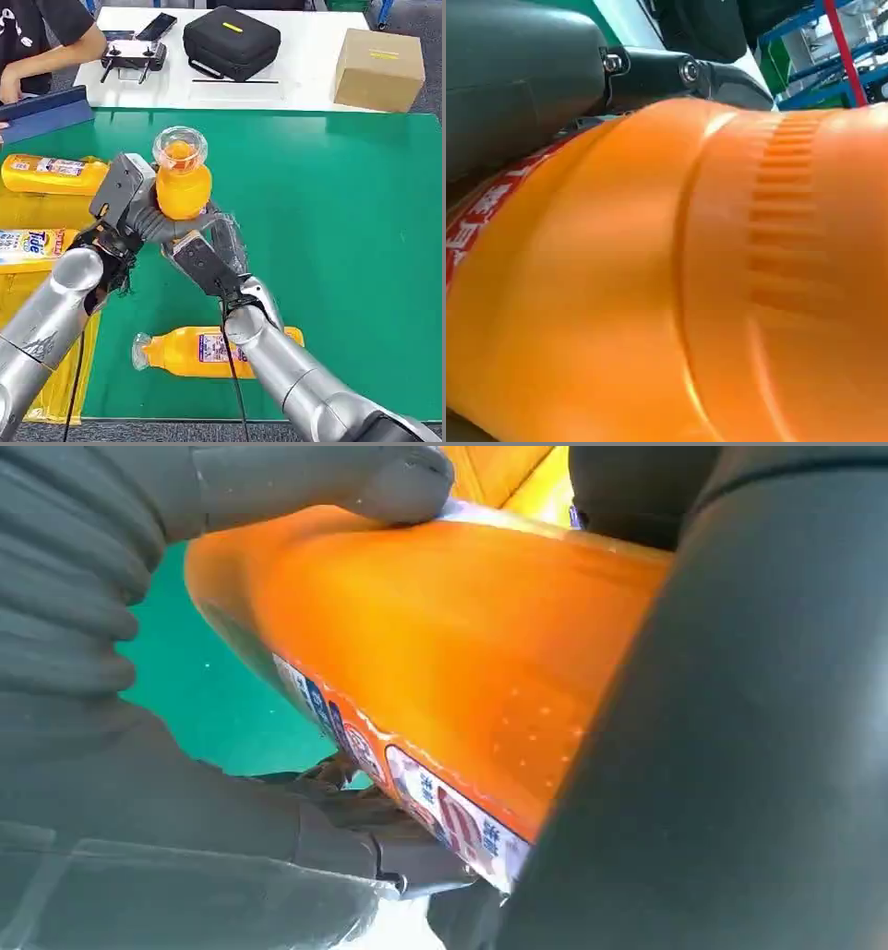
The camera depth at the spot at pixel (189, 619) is 291 millimetres.
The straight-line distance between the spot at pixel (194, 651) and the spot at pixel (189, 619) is 22 millimetres.
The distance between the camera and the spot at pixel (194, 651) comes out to 302 millimetres.
